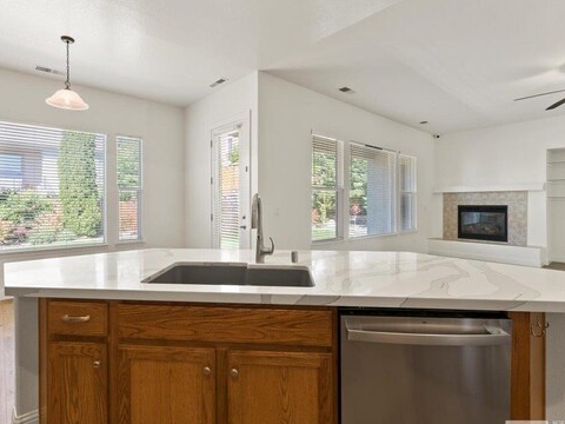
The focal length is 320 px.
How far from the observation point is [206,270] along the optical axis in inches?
70.7

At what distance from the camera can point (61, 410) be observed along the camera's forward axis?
4.04ft

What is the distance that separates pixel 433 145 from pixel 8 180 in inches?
321

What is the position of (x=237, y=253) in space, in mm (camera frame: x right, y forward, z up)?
(-309, 2103, -272)

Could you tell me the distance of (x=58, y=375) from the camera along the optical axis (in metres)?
1.22

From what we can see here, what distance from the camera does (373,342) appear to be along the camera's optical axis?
3.82ft

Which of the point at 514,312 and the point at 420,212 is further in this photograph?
the point at 420,212

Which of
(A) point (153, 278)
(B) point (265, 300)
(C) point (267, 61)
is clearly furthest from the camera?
(C) point (267, 61)

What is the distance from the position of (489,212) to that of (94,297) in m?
8.08

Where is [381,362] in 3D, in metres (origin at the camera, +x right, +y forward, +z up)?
(0.34, 1.20, -0.53)

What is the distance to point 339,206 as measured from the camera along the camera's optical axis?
524cm

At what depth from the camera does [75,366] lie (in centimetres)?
122

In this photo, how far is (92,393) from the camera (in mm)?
1229

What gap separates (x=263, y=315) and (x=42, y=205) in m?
4.01

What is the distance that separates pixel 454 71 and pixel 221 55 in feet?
9.18

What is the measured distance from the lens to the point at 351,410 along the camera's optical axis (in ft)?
3.99

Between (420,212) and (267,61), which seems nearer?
(267,61)

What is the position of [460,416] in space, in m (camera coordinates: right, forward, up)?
(0.61, 1.21, -0.71)

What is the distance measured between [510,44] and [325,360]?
3754 mm

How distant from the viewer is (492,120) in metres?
6.78

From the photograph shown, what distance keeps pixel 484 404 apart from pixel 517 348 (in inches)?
8.9

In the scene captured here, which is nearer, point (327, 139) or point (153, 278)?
point (153, 278)

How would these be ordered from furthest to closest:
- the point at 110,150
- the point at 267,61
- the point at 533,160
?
the point at 533,160
the point at 110,150
the point at 267,61
